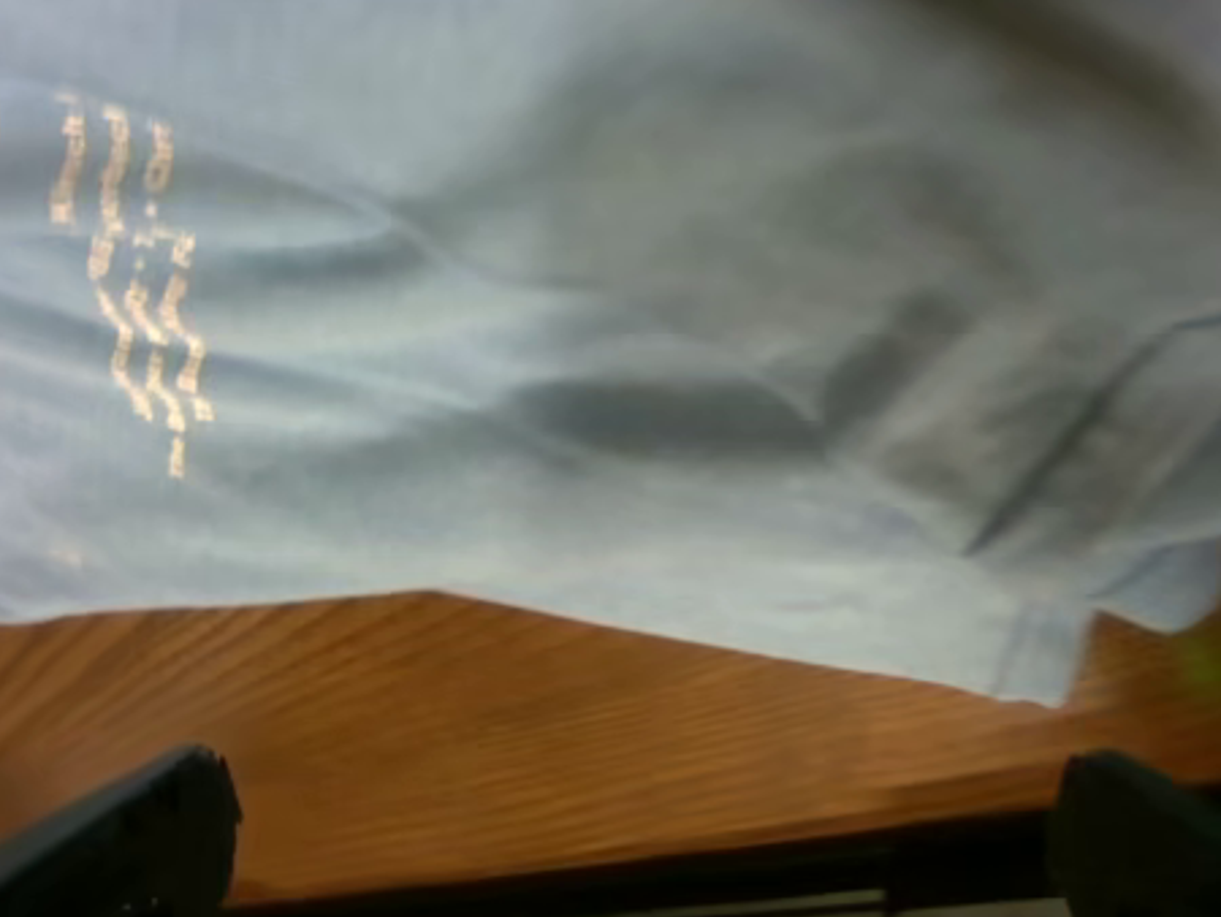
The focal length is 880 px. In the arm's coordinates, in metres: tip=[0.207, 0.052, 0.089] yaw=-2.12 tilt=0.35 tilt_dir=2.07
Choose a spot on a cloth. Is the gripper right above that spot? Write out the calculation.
Cloth: at (793, 324)
Where the gripper would land: (736, 321)
Offset right in the picture ≈ 0.010 m
Offset up in the picture ≈ 0.000 m
Picture right, in the arm's axes = (cos(yaw), sin(yaw)) = (cos(-2.12), sin(-2.12)) = (-0.522, -0.853)
Picture up, in the arm's axes = (-sin(yaw), cos(yaw)) = (0.853, -0.522)
Move = offset right · picture right + offset up · picture up = 0.010 · (-0.522, -0.853) + 0.000 · (0.853, -0.522) = (-0.005, -0.009) m
Target = tip + move = (0.207, 0.052) + (-0.005, -0.009) = (0.202, 0.043) m
Distance to move = √((-0.005)² + (-0.009)²) = 0.010 m
Lined up (within 0.02 m)? 0.010 < 0.02, so yes
